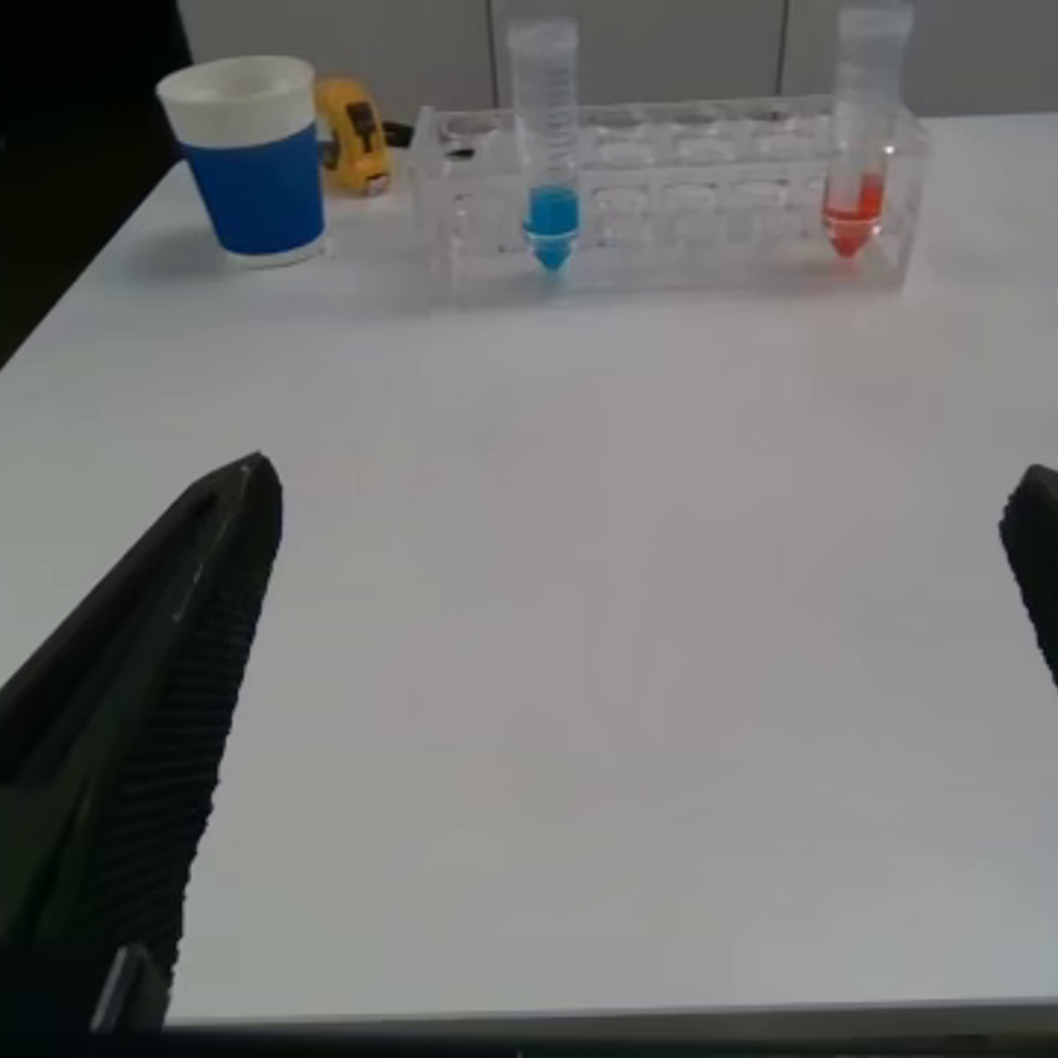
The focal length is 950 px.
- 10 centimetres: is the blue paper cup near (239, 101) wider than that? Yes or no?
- No.
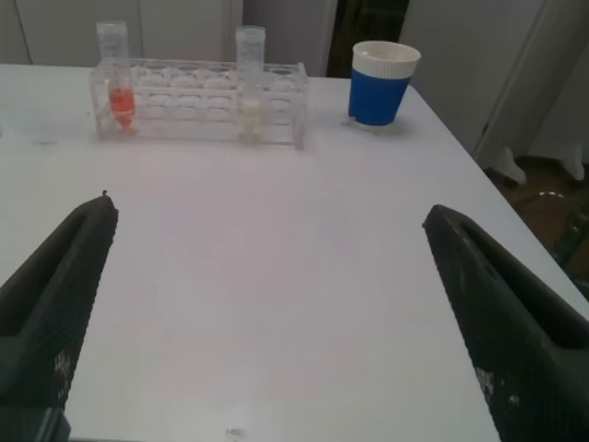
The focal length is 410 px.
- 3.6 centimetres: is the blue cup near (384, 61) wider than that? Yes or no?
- Yes.
